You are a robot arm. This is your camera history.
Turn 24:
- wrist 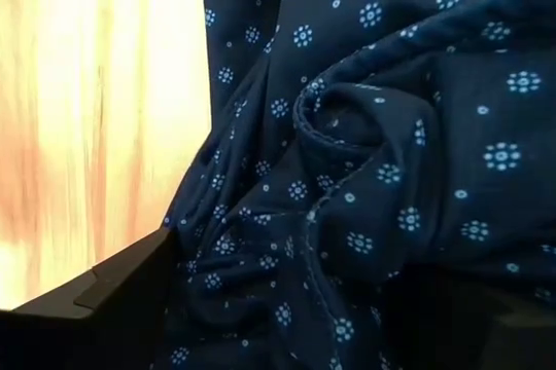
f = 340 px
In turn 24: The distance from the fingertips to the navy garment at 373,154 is 5 cm.
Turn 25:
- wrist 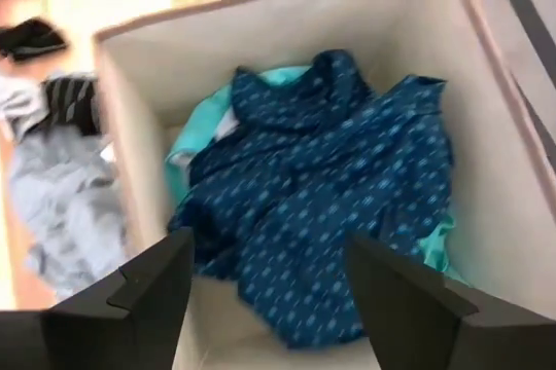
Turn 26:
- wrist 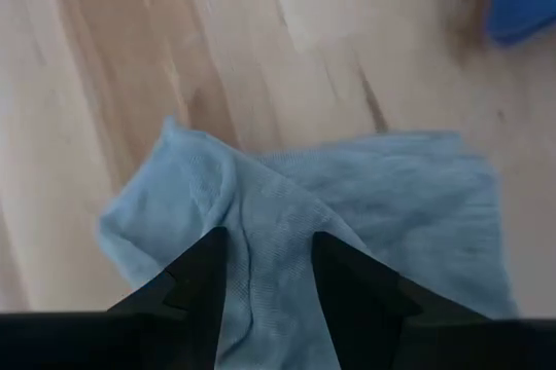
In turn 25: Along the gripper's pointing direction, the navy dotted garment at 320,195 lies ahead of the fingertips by 12 cm.
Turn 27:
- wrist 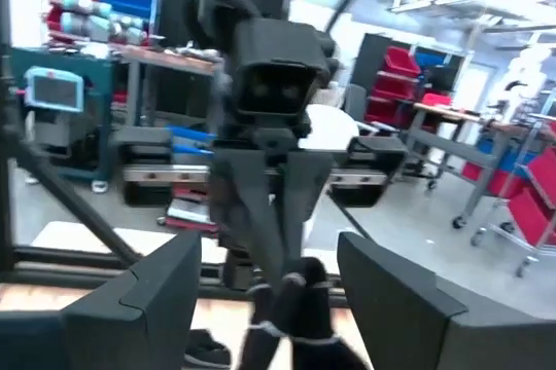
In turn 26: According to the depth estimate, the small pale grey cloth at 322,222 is 11 cm from the camera.
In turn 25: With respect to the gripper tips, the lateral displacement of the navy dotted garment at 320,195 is 5 cm to the right.
